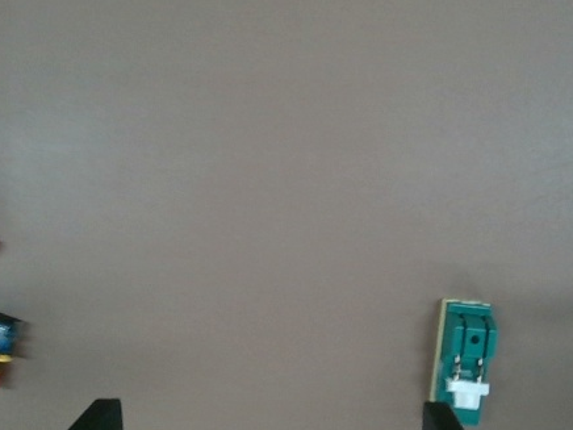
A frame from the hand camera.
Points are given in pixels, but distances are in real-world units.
Pixel (185,409) and pixel (517,42): distance?
Roughly 507 millimeters.
Give me the depth of pixel (421,111).
Roughly 516 millimeters.
how about pixel (204,293), is it farther than 1000 millimeters from the camera
Write 1 for yes and 0 for no.
0
How far away from the viewer does pixel (167,243) sit?
Roughly 524 millimeters.
